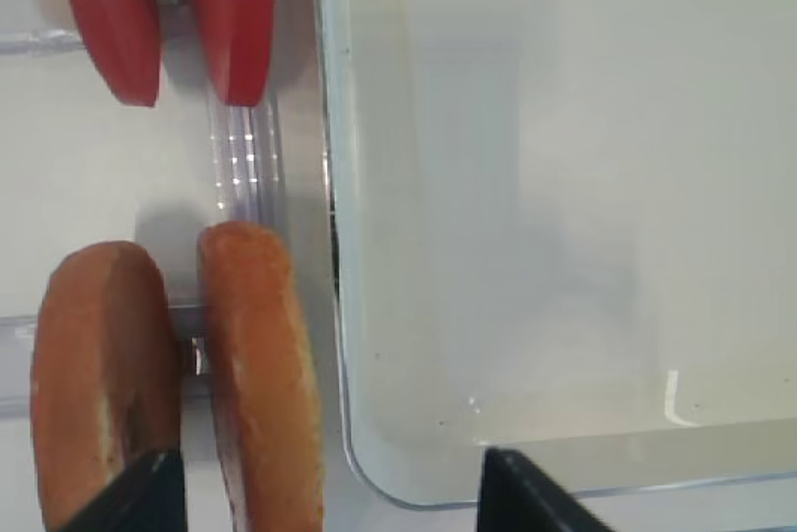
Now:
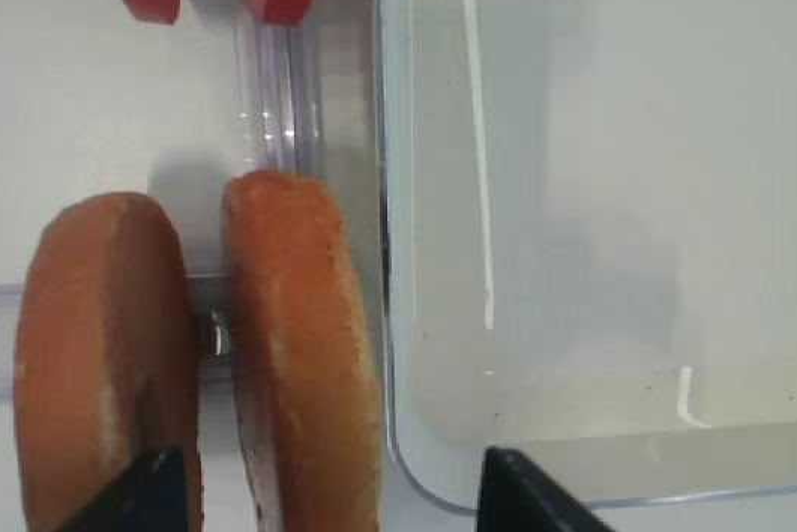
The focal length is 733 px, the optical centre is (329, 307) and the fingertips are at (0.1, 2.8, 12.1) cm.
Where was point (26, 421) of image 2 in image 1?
[40, 429]
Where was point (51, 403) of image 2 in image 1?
[60, 414]
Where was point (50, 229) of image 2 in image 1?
[55, 274]
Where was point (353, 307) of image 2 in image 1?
[298, 334]
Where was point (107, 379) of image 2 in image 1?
[104, 394]
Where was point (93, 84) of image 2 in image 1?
[85, 148]
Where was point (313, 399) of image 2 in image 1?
[267, 407]
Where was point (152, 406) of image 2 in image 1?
[141, 415]
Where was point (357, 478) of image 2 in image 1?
[304, 470]
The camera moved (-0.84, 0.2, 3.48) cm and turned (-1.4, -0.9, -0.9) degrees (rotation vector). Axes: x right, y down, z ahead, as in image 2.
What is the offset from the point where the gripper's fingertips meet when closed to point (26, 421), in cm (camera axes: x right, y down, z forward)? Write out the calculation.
Same point in image 1: (40, 429)
Lens distortion: small
Corrected for the turn = (40, 429) rotated by (1.4, 0.9, 0.9) degrees = (53, 406)
Disparity in x = 53 − 26 = 27 px
Pixels from centre = 53 − 329 = -276 px
Depth = (focal length × move right − pixels from centre × move ahead) ÷ disparity = (733 × (-0.84) − (-276) × 3.48) ÷ 27 = (-615.72 − (-960.48)) ÷ 27 = 344.76 ÷ 27 = 12.8 cm
Right of the camera = (x − centre x) × depth ÷ focal length = (26 − 329) × 12.8 ÷ 733 = -5.3 cm
Down from the camera = (y − centre y) × depth ÷ focal length = (421 − 307) × 12.8 ÷ 733 = 2.0 cm
Offset = (right, down, depth) − fingertips = (-5.3, 2.0, 12.8) − (0.1, 2.8, 12.1) = (-5.4, -0.8, 0.7) cm
Between the fingers? no
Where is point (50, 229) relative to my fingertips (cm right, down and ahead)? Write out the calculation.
Same point in image 1: (55, 274)
Lens distortion: small
Corrected for the turn = (55, 274) rotated by (1.4, 0.9, 0.9) degrees = (68, 252)
Disparity in y = 252 − 229 = 23 px
Pixels from centre = 252 − 307 = -55 px
Depth = (focal length × move down − pixels from centre × move ahead) ÷ disparity = (733 × 0.2 − (-55) × 3.48) ÷ 23 = (146.6 − (-191.4)) ÷ 23 = 338 ÷ 23 = 14.7 cm
Right of the camera = (x − centre x) × depth ÷ focal length = (50 − 329) × 14.7 ÷ 733 = -5.6 cm
Down from the camera = (y − centre y) × depth ÷ focal length = (229 − 307) × 14.7 ÷ 733 = -1.6 cm
Offset = (right, down, depth) − fingertips = (-5.6, -1.6, 14.7) − (0.1, 2.8, 12.1) = (-5.7, -4.4, 2.6) cm
Between the fingers? no
